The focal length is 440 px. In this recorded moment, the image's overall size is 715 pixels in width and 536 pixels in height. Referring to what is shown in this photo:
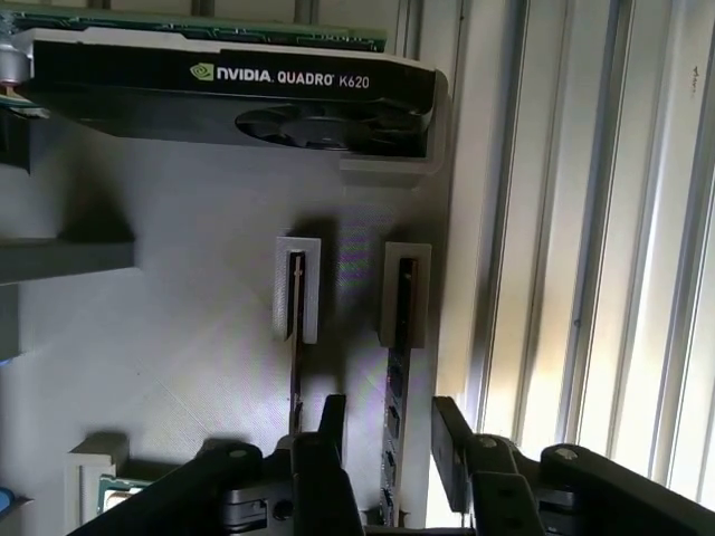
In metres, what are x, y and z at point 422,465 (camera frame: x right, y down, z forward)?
(0.026, 0.077, 0.176)

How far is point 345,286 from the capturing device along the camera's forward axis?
0.167 m

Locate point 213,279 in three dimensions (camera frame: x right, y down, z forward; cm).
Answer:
(-5.4, 0.3, 16.6)

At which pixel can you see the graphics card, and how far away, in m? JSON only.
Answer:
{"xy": [222, 95], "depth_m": 0.090}

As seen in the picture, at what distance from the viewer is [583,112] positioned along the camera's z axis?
167 millimetres

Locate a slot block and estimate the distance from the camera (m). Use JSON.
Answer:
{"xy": [404, 297], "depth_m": 0.149}

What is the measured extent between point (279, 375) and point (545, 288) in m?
0.109

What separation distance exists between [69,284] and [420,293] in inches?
5.16

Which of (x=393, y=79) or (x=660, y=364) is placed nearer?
(x=393, y=79)

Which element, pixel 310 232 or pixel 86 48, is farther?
pixel 310 232

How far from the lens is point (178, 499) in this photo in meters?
0.087

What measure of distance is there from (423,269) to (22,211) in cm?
14.9

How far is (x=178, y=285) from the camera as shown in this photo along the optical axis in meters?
0.166

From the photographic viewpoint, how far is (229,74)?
0.089m

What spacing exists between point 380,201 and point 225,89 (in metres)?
0.084

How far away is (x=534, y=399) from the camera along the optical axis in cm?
17.7

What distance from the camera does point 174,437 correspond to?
17.2cm

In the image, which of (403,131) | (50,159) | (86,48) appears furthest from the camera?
(50,159)

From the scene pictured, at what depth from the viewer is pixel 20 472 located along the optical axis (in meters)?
0.172

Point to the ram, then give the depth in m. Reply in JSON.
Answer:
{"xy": [396, 375], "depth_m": 0.158}

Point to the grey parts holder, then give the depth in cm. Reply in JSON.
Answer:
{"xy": [169, 335], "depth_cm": 16.8}
